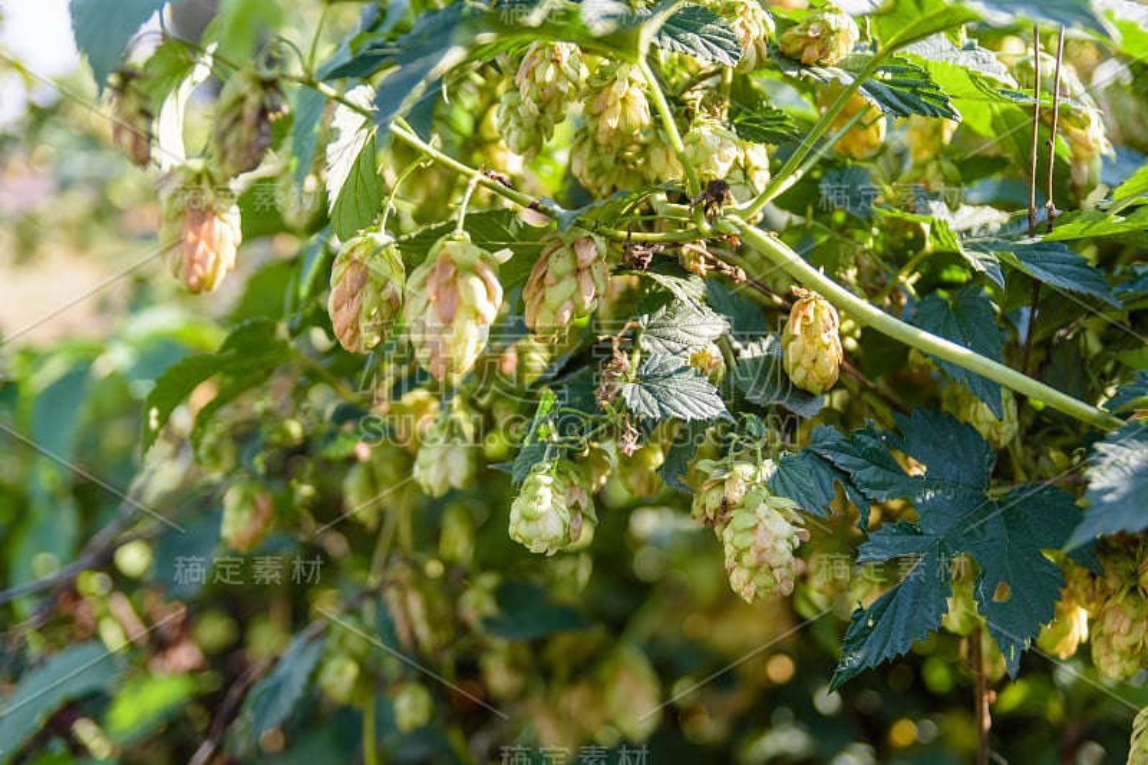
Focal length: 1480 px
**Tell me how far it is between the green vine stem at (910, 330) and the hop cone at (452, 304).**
12.3 cm

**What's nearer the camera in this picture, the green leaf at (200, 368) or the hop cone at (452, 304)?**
The hop cone

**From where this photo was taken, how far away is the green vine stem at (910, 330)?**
39.2 cm

